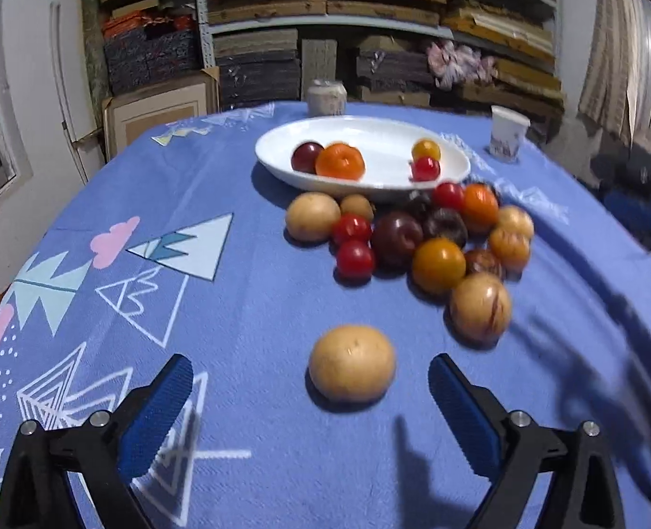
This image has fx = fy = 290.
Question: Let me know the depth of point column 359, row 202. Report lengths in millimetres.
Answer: 237

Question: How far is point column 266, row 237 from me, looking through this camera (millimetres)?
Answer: 244

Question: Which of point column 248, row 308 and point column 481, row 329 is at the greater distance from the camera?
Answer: point column 248, row 308

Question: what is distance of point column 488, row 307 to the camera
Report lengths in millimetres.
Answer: 151

